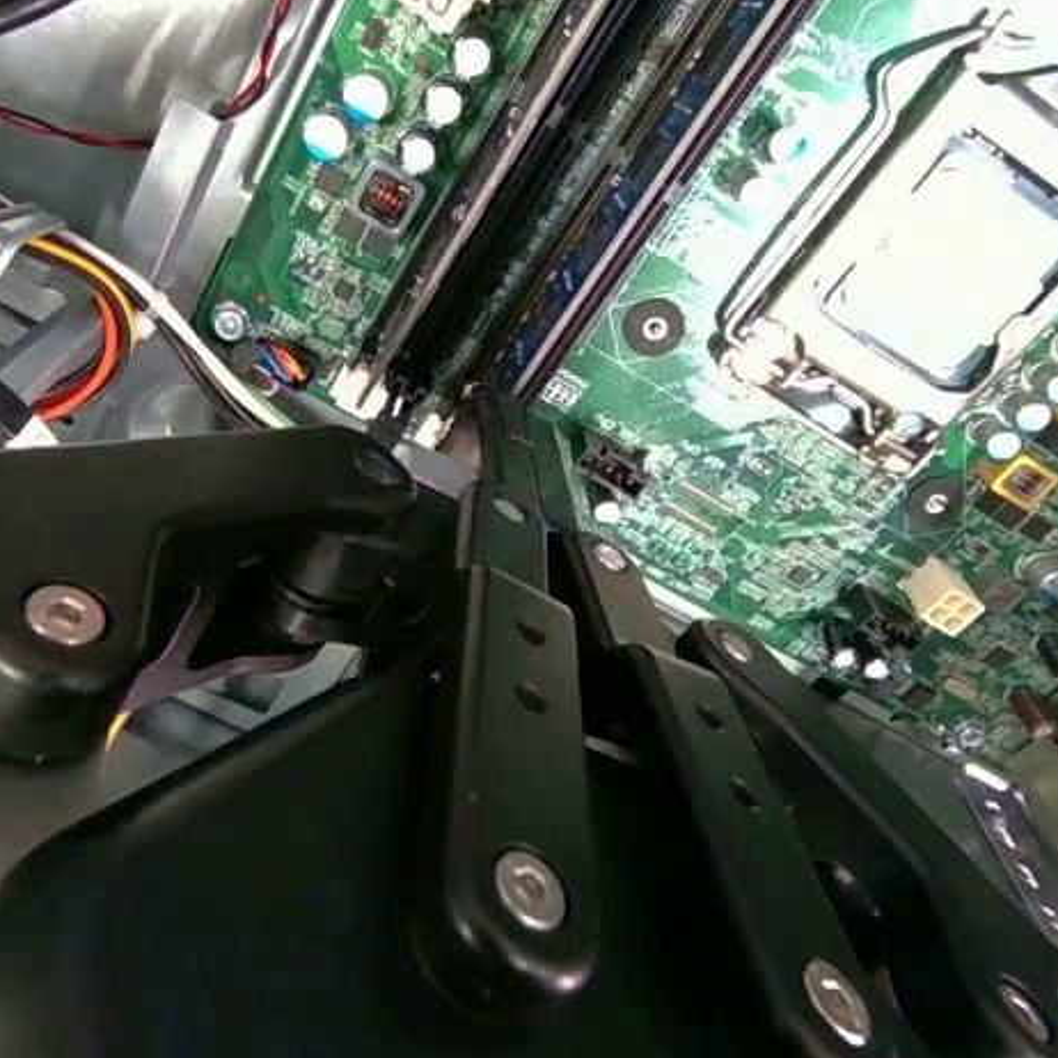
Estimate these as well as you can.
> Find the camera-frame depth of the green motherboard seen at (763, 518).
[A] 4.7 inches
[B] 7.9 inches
B
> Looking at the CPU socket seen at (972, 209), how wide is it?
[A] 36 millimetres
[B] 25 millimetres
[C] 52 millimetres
C
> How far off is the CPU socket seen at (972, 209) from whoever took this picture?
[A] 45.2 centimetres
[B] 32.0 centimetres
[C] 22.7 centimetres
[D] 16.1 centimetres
D
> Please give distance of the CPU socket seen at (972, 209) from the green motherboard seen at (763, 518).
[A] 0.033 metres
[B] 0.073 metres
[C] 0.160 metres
B
